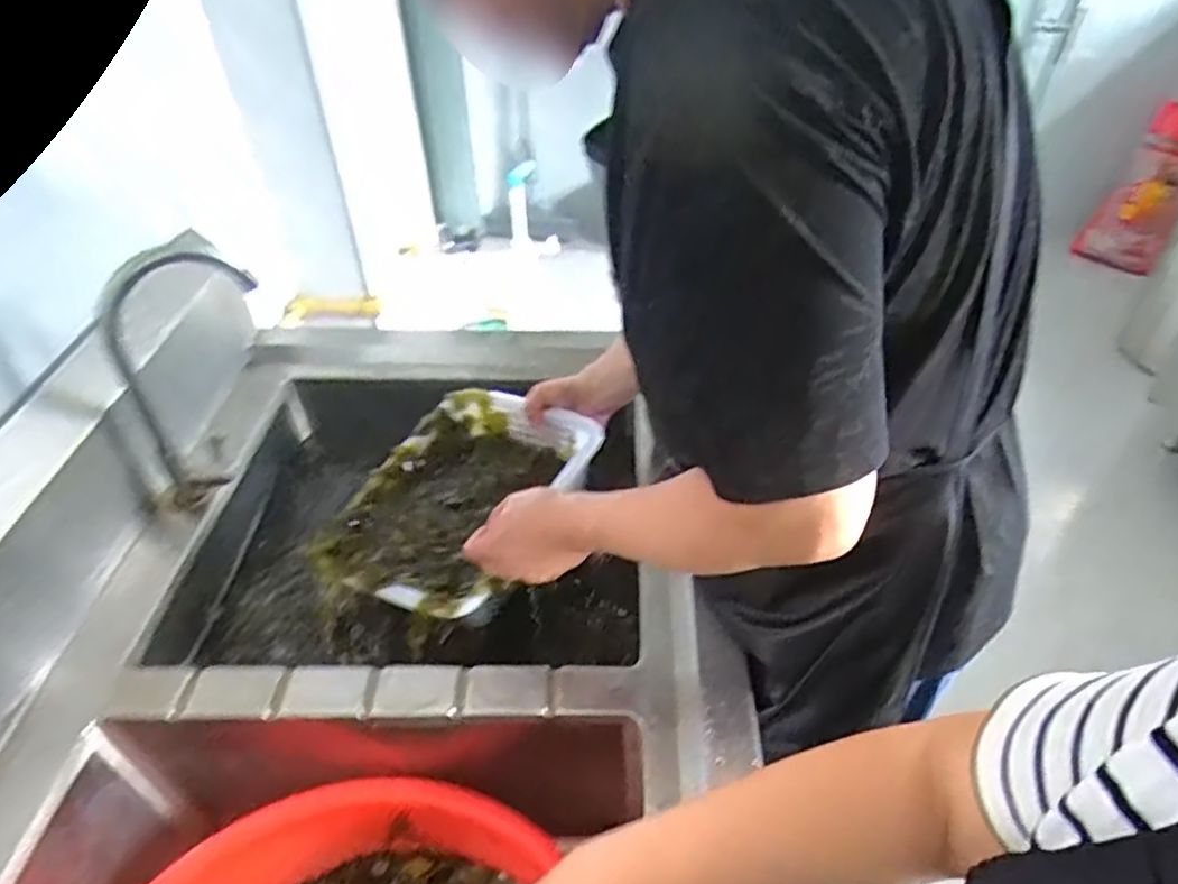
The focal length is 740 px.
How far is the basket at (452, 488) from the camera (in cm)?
84.2
